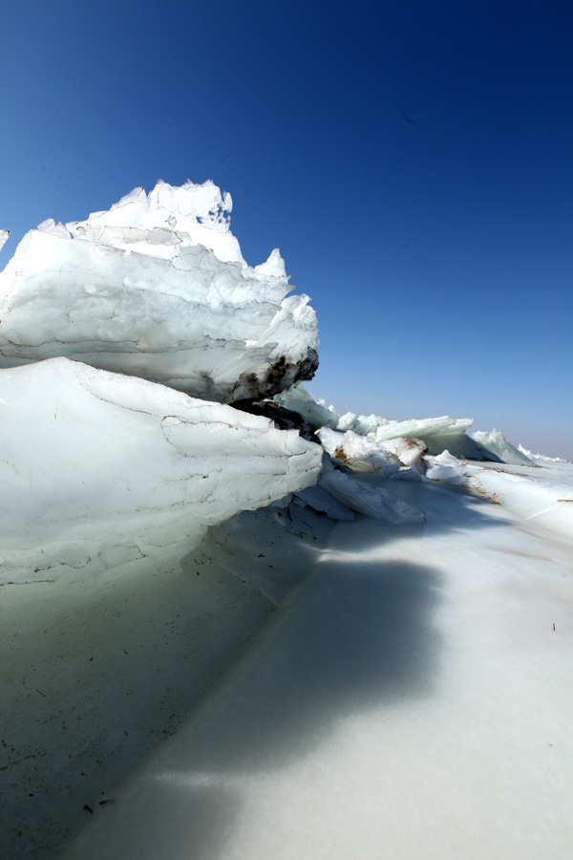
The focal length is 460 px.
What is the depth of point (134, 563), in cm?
184.7
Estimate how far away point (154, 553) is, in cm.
186.6
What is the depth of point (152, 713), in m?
1.554
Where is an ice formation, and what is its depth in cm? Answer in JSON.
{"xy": [358, 452], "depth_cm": 432.7}
